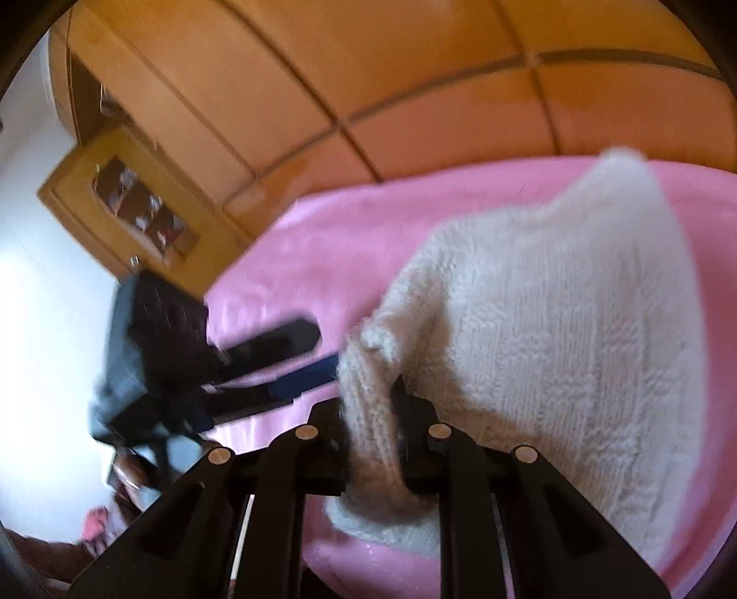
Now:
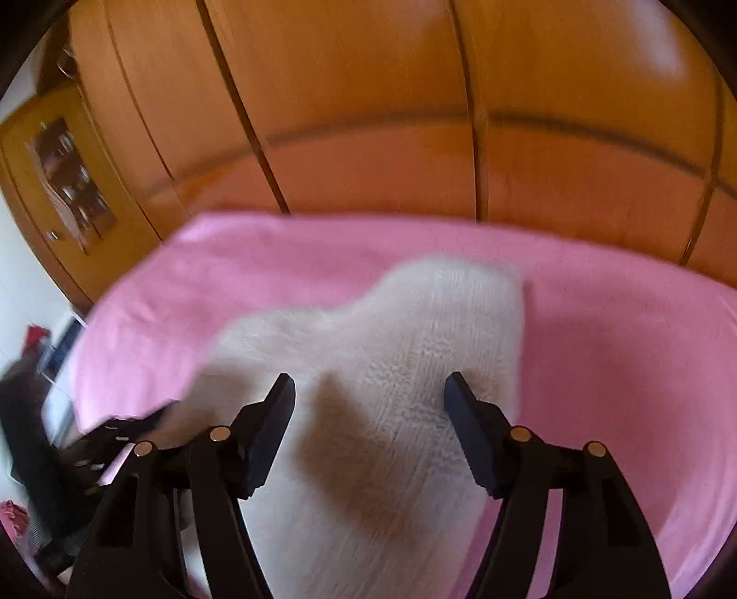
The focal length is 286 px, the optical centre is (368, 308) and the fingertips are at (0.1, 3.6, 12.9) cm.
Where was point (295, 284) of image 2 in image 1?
[414, 230]
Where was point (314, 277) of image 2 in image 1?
[431, 221]
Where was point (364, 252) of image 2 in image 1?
[469, 194]
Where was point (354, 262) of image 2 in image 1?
[464, 203]
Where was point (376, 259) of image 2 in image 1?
[483, 197]
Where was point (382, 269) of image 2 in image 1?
[491, 203]
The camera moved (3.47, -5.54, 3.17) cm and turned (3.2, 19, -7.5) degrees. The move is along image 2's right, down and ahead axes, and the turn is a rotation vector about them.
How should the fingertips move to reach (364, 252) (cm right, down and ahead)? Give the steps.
Same point in image 1: (469, 194)
Lens distortion: too large to triangulate
Depth ≈ 37.4 cm
Right of the camera = (x − centre x) × depth ÷ focal length = (364 − 368) × 37.4 ÷ 286 = -0.5 cm
Down from the camera = (y − centre y) × depth ÷ focal length = (252 − 308) × 37.4 ÷ 286 = -7.3 cm
From the fingertips = (right, down, depth) − fingertips = (-0.5, -7.3, 37.4) − (0.1, 3.6, 12.9) = (-0.6, -10.9, 24.5) cm
If I closed now, would that point be between the fingertips? no
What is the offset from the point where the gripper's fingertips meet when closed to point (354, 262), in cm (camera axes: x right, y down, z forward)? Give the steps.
Same point in image 1: (464, 203)
Lens distortion: too large to triangulate
Depth ≈ 36.4 cm
Right of the camera = (x − centre x) × depth ÷ focal length = (354 − 368) × 36.4 ÷ 286 = -1.8 cm
Down from the camera = (y − centre y) × depth ÷ focal length = (262 − 308) × 36.4 ÷ 286 = -5.9 cm
From the fingertips = (right, down, depth) − fingertips = (-1.8, -5.9, 36.4) − (0.1, 3.6, 12.9) = (-1.9, -9.5, 23.5) cm
If I closed now, would that point be between the fingertips? no
